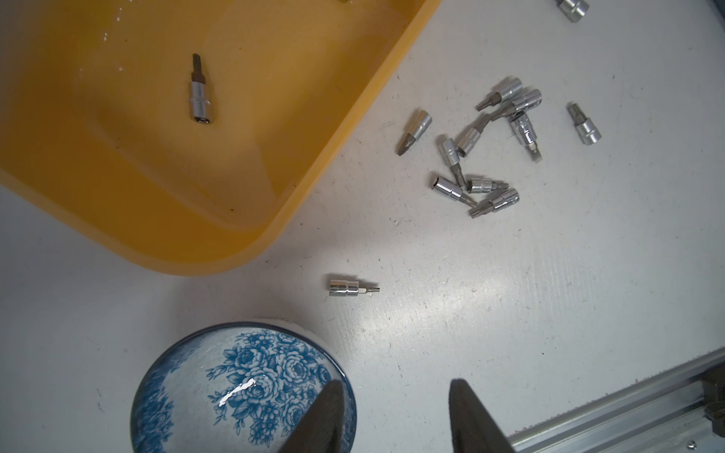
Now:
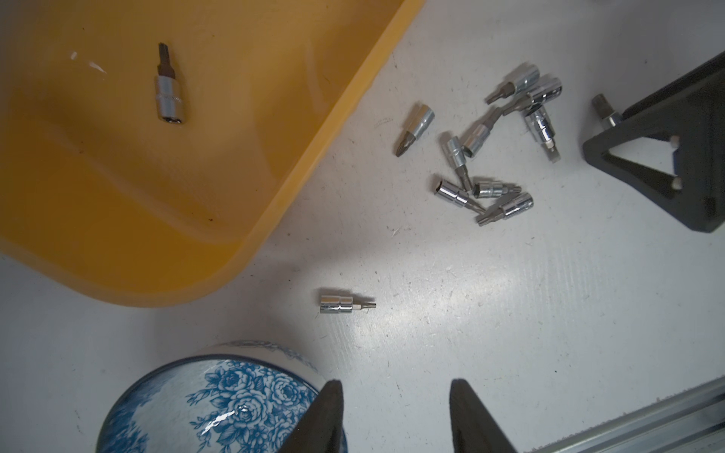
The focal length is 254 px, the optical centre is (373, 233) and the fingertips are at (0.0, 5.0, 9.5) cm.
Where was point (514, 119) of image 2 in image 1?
[501, 124]
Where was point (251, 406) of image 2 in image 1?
[263, 383]
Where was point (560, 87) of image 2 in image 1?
[540, 97]
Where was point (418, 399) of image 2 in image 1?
[418, 379]
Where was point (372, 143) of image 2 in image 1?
[377, 143]
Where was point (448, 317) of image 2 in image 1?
[444, 302]
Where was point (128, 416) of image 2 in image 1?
[160, 381]
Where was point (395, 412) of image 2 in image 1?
[396, 391]
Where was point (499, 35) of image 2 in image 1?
[487, 52]
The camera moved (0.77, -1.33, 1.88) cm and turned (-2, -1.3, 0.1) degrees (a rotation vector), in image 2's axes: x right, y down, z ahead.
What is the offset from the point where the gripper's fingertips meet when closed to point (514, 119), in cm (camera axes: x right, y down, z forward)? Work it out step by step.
In image 1: (501, 124)
Lens distortion: small
Without the rotation = (501, 124) rotated by (2, 1.3, -0.1) degrees = (510, 112)
Disparity in y = 112 - 119 = -7 px, too small to triangulate
Estimated depth ≈ 17.6 cm
Right of the camera ≈ 9.8 cm
Down from the camera ≈ -7.5 cm
From the fingertips = (right, down, depth) - fingertips = (9.8, -7.5, 17.6) - (0.0, 5.0, 9.5) = (9.8, -12.5, 8.1) cm
If I closed now, would that point be between the fingertips? no
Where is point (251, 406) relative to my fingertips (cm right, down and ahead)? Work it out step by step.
In image 1: (263, 383)
Lens distortion: small
Without the rotation = (263, 383) rotated by (2, 1.3, -0.1) degrees = (272, 370)
Disparity in y = 370 - 406 = -36 px
Pixels from centre = 370 - 233 = 137 px
Depth = (focal length × move down - pixels from centre × move ahead) / disparity = (254 × (-1.33) - 137 × 1.88) / (-36) = (-337.82 - 257.56) / (-36) = -595.38 / (-36) = 16.5 cm
Right of the camera ≈ -8.0 cm
Down from the camera ≈ 10.5 cm
From the fingertips = (right, down, depth) - fingertips = (-8.0, 10.5, 16.5) - (0.0, 5.0, 9.5) = (-8.0, 5.5, 7.0) cm
If I closed now, would that point be between the fingertips? no
